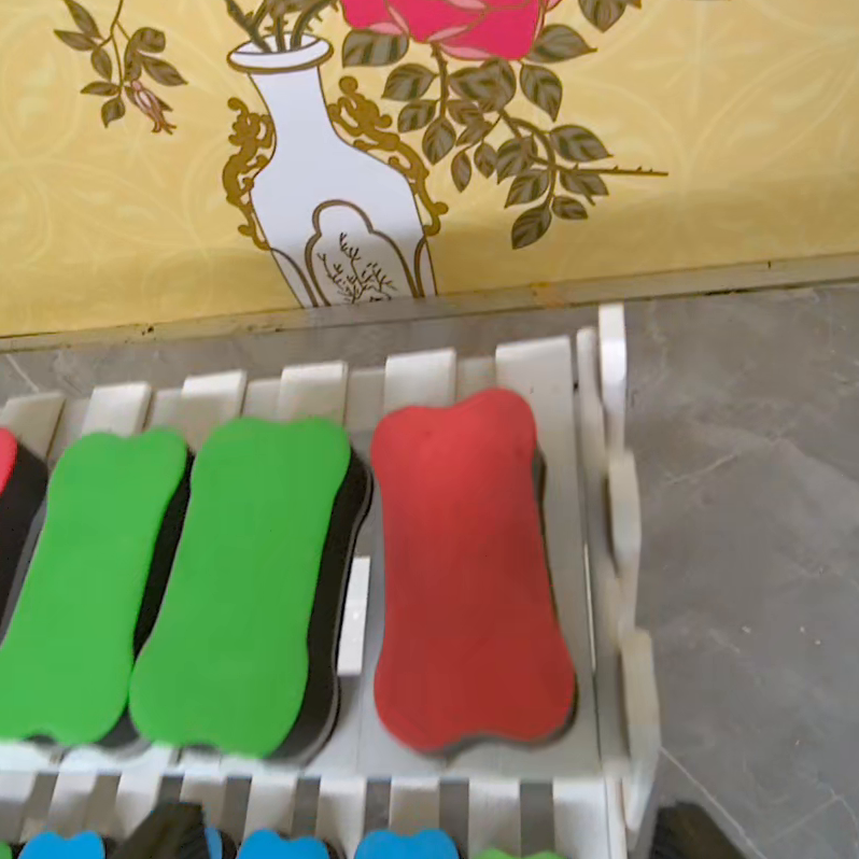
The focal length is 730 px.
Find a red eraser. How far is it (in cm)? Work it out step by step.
Pixel: (474, 662)
Opposite edges: (430, 408), (483, 737)
Span in the image = √((483 - 430)² + (737 - 408)²) = 333 px
Physical span ≈ 6.9 cm
Distance from the camera = focal length · physical span / span in the image = 730 · 6.9 / 333 = 15.1 cm
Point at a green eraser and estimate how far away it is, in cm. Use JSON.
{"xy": [58, 676], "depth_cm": 15.4}
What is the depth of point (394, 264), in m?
0.577
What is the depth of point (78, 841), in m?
0.289
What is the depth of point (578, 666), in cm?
14.9
